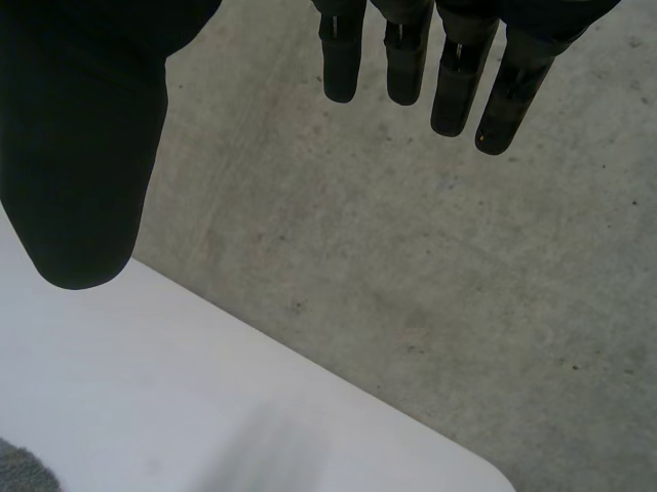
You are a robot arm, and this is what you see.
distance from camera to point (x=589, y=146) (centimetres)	58
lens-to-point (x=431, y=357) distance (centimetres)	67
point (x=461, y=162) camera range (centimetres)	62
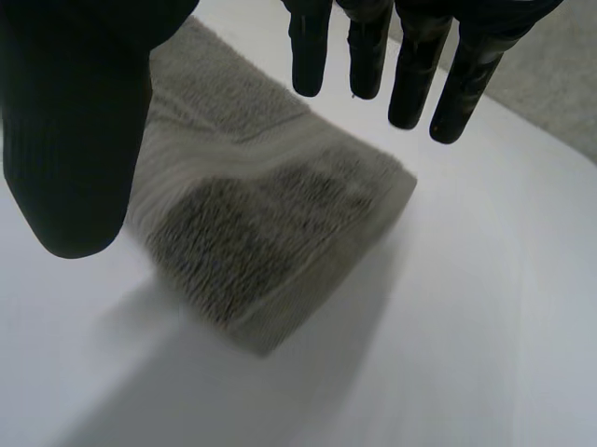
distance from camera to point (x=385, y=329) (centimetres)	28
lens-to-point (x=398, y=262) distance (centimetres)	32
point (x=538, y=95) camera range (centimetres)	56
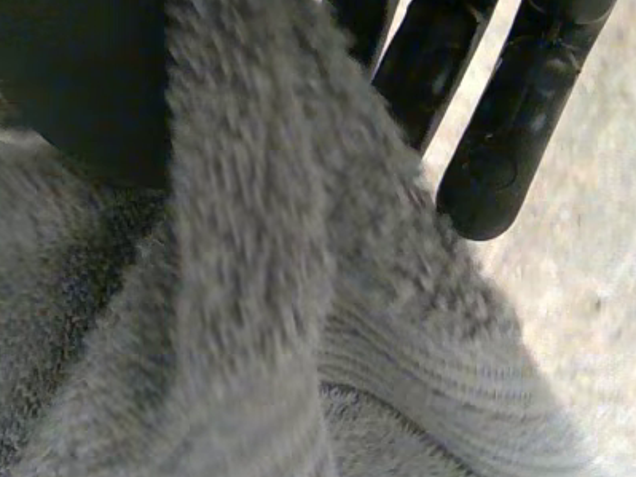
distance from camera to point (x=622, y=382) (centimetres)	53
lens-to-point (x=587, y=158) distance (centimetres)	54
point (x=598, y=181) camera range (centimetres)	54
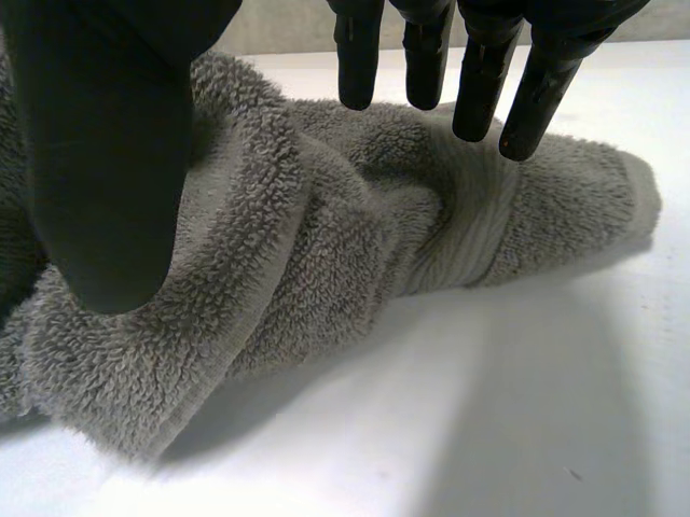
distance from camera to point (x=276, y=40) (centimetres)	84
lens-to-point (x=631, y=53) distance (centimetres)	53
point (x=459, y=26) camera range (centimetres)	66
